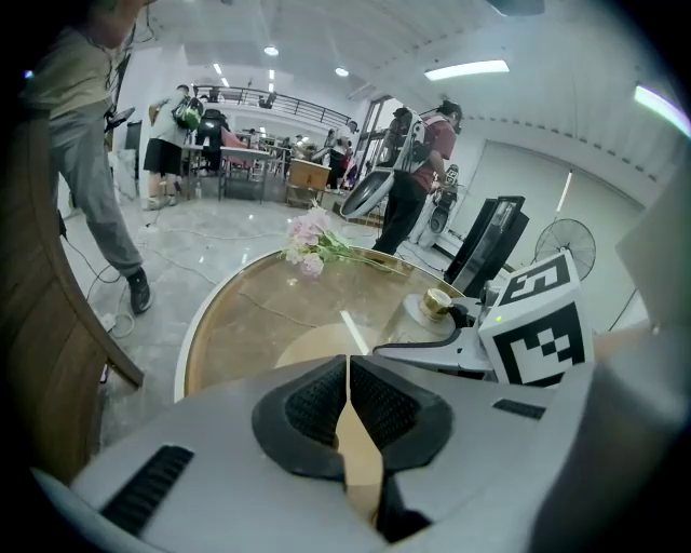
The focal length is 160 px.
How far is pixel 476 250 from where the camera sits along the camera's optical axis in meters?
1.24

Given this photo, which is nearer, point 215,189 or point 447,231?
point 215,189

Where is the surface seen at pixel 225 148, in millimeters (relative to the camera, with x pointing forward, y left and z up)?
(1549, 1605, 1691)

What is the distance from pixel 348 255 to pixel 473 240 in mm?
1827

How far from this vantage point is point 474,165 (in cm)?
230.7

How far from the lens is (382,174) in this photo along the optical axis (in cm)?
99.6

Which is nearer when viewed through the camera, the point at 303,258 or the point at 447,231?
the point at 303,258

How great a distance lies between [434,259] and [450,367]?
2659 millimetres

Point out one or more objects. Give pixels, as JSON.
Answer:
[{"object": "white strip", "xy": [352, 328]}]

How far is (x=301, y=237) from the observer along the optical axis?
0.917 feet

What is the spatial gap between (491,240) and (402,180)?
87.3 centimetres

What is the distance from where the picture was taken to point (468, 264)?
1.32 metres

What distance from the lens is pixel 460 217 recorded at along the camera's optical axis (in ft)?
9.19

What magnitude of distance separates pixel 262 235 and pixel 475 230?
2159 mm

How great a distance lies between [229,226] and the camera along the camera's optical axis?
4.288 feet

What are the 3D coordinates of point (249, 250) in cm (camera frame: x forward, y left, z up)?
(108.6, 69.6, 18.2)

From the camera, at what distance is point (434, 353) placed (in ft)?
0.41

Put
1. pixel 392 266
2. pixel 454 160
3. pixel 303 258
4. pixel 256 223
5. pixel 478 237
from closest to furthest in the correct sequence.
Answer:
pixel 303 258 → pixel 392 266 → pixel 478 237 → pixel 256 223 → pixel 454 160
